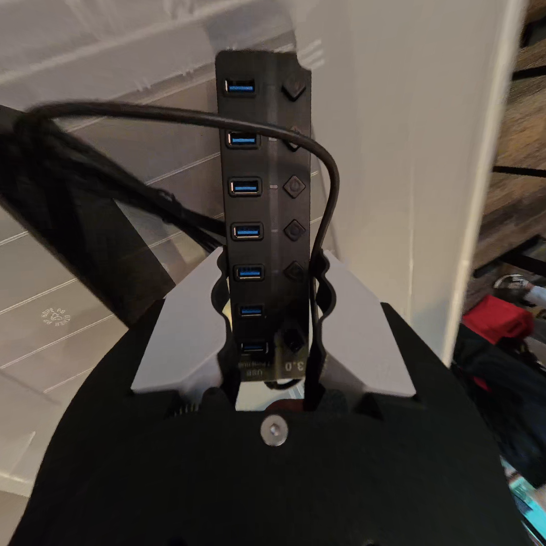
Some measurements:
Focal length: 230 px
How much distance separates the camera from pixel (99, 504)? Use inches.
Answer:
It's 1.6 in away.
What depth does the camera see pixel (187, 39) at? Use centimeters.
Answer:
11.4 cm from the camera.
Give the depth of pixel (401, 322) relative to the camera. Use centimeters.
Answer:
The camera is 8.3 cm from pixel (401, 322).
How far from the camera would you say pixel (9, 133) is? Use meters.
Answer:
I'd say 0.088 m.
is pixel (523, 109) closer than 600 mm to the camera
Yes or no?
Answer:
No.
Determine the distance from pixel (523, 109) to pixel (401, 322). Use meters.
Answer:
Estimated: 1.747 m.
